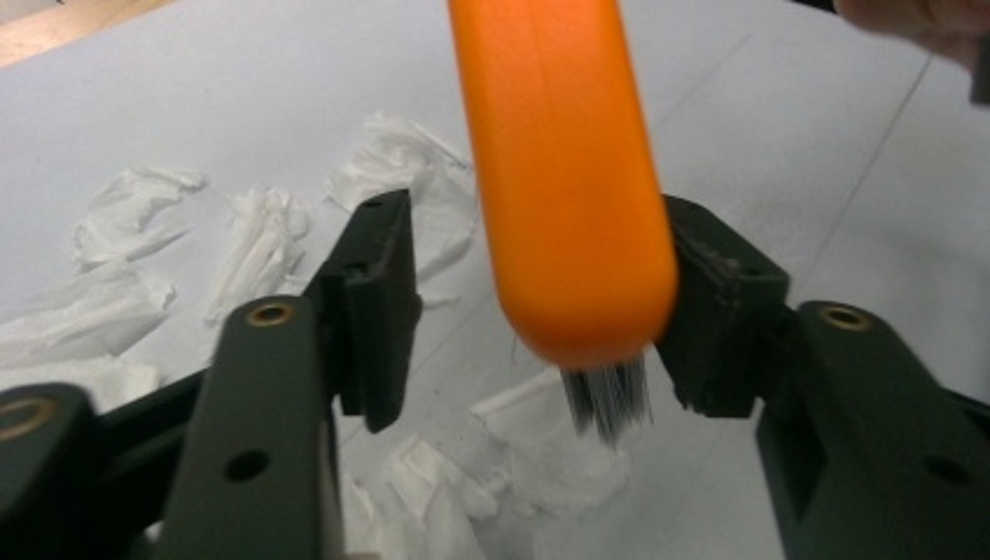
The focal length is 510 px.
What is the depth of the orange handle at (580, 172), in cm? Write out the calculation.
Real span ≈ 3.0 cm
Endpoints: (482, 191), (649, 160)
Span in pixels = √((649 - 482)² + (191 - 160)²) = 170 px
Distance = focal length × real span / span in pixels = 510 × 3.0 / 170 = 9.0 cm
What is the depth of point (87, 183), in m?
0.22
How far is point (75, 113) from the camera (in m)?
0.25
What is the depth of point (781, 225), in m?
0.22
